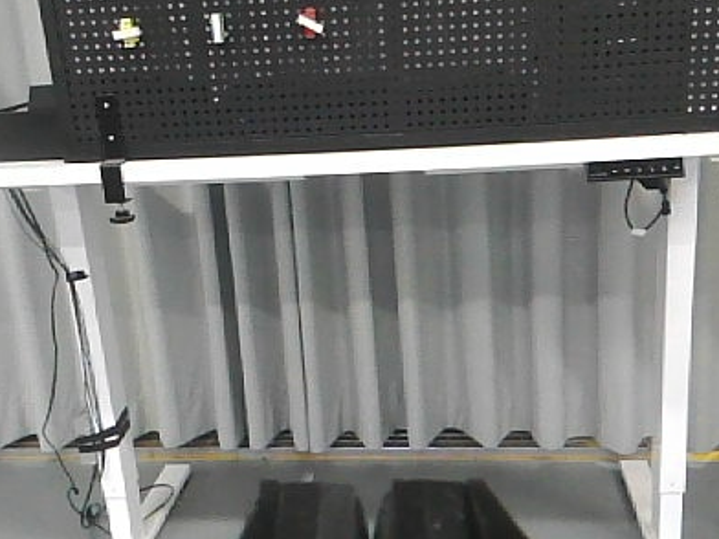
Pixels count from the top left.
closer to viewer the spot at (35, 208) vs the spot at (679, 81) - the spot at (679, 81)
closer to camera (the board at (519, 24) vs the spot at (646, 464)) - the board at (519, 24)
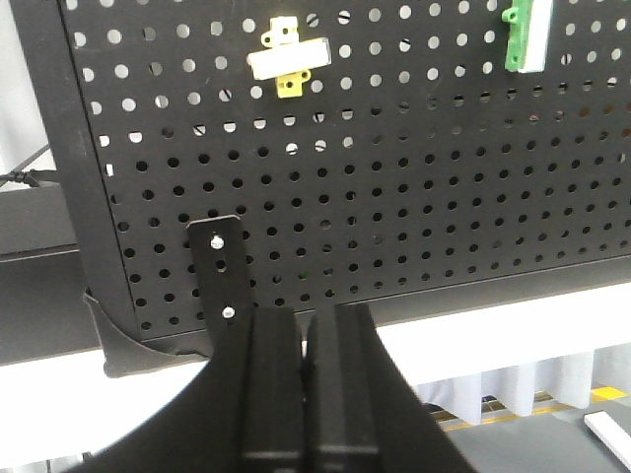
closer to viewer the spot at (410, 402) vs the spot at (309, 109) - the spot at (410, 402)
